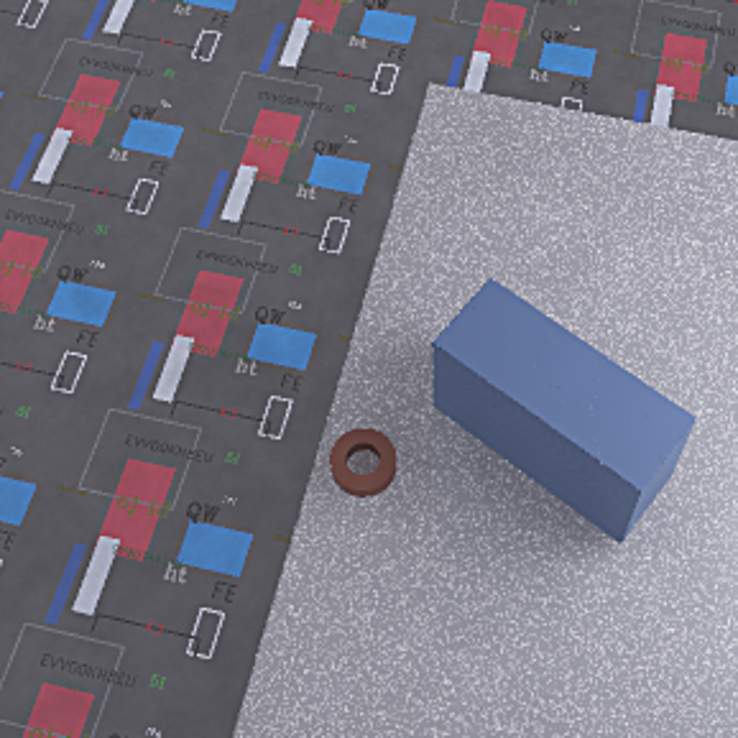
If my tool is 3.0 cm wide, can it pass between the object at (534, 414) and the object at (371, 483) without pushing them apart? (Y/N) Y
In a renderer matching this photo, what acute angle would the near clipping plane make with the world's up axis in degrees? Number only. 65
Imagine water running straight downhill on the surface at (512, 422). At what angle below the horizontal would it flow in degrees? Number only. 90
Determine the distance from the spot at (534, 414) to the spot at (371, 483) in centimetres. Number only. 18.9
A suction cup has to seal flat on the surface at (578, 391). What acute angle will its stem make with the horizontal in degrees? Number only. 90
